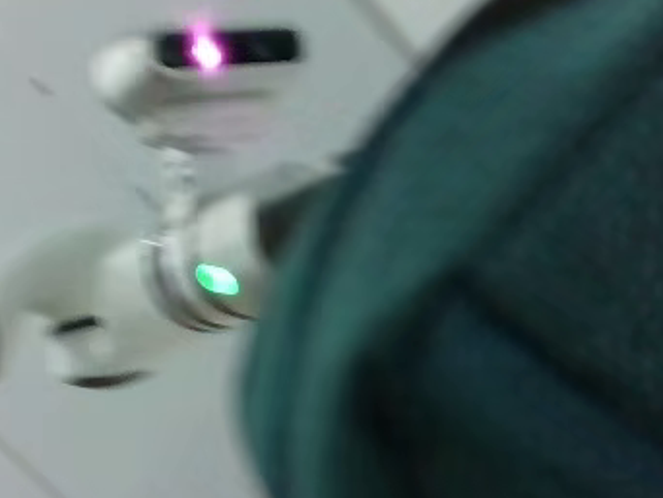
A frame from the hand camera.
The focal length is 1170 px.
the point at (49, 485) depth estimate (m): 1.46
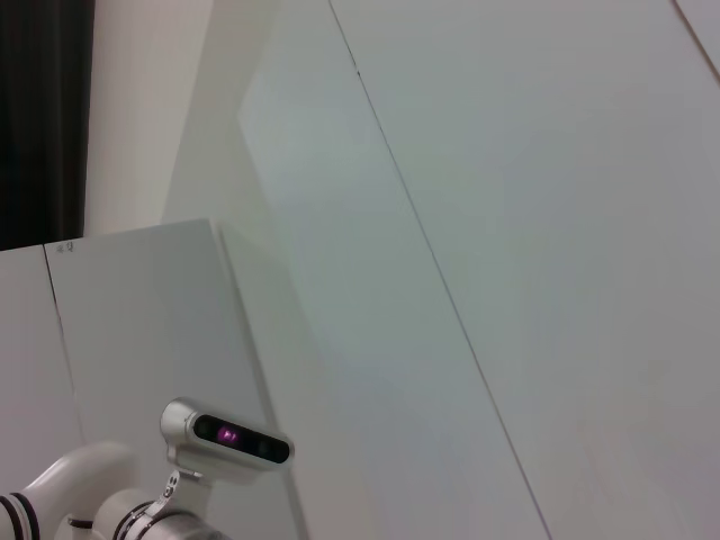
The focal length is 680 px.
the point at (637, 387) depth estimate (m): 0.54
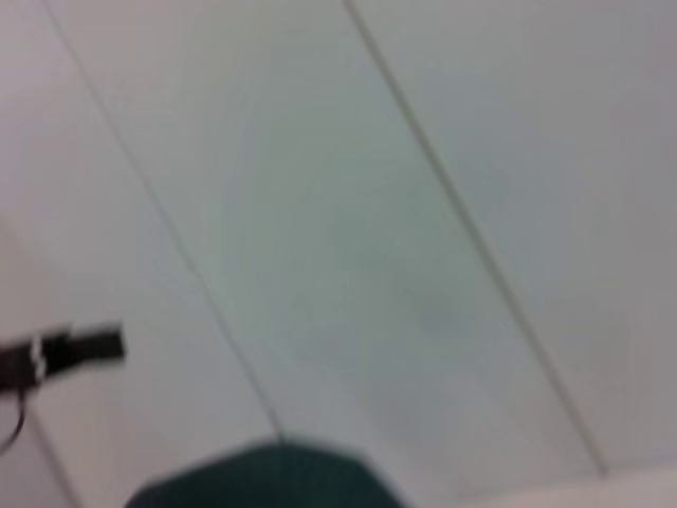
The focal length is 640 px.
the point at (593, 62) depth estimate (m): 0.42
